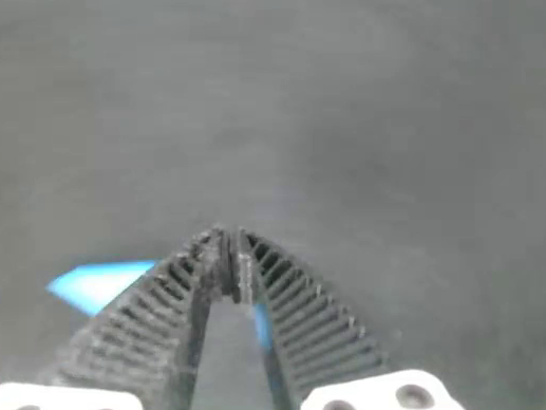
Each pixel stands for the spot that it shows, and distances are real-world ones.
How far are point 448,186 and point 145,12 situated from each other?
12.4 cm

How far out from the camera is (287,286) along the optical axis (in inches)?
4.17

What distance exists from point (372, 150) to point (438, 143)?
2.5 centimetres

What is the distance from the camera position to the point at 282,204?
0.569ft

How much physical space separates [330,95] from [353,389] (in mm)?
112

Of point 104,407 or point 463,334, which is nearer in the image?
point 104,407

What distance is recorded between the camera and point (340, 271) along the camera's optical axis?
18.0cm

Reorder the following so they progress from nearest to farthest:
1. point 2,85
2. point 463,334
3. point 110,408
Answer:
point 110,408
point 2,85
point 463,334

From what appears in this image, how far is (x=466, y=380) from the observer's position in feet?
0.634

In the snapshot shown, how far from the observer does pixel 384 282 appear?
0.182m

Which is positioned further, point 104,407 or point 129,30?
point 129,30

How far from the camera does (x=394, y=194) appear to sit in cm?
17.6

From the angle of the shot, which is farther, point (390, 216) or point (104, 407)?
point (390, 216)

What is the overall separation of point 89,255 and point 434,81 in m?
0.137

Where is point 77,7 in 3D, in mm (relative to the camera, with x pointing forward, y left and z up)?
(156, 65, 65)

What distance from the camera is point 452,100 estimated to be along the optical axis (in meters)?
0.172

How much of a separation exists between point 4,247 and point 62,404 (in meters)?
0.113

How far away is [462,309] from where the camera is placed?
18.7 cm

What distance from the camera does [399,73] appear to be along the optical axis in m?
0.168

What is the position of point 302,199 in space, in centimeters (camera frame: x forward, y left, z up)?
(17.4, -1.1, 0.2)

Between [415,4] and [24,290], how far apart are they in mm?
170

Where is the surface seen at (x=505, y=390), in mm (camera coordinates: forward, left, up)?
(197, -92, -73)

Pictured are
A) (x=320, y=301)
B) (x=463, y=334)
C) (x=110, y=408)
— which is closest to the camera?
(x=110, y=408)
